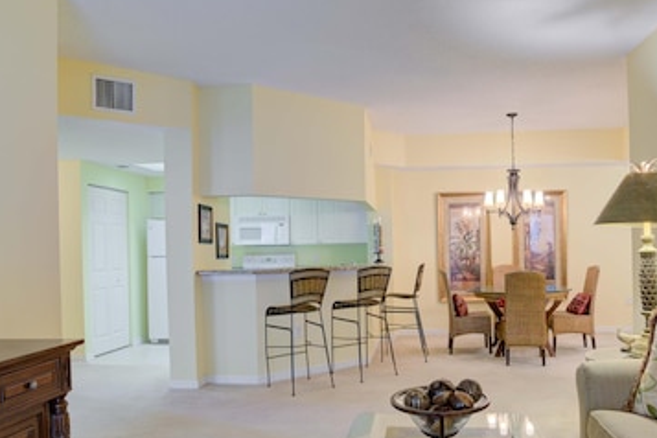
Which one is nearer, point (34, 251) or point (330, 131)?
point (34, 251)

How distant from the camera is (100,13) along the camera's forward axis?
3.59 meters

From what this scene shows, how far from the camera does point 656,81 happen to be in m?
3.66

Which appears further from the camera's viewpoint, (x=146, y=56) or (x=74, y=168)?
(x=74, y=168)

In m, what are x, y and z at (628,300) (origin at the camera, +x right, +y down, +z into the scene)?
(3.98, 1.08, 7.09)

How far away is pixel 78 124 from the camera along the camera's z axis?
4.64m

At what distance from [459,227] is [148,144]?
4.03 meters

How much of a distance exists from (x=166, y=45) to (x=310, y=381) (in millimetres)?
2972

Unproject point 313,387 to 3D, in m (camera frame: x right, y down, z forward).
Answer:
(-0.11, 1.46, 4.81)

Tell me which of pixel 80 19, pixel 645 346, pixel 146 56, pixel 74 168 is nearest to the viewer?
pixel 645 346

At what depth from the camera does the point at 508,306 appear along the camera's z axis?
17.5 ft

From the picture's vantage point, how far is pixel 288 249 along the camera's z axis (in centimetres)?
645

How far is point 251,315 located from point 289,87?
2.05 metres

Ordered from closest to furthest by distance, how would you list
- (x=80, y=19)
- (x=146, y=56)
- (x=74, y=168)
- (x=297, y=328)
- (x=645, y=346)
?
(x=645, y=346) < (x=80, y=19) < (x=146, y=56) < (x=297, y=328) < (x=74, y=168)

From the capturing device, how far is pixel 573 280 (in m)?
7.19

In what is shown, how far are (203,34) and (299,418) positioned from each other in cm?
267

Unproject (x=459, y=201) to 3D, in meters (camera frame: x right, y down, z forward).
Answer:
(1.78, -0.23, 7.50)

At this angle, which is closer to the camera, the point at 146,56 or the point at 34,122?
the point at 34,122

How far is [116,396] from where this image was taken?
187 inches

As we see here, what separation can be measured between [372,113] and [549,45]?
7.85ft

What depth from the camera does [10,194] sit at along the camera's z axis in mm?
2771

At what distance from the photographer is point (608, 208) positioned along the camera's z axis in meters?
2.85

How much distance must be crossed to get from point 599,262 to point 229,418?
5.41 metres
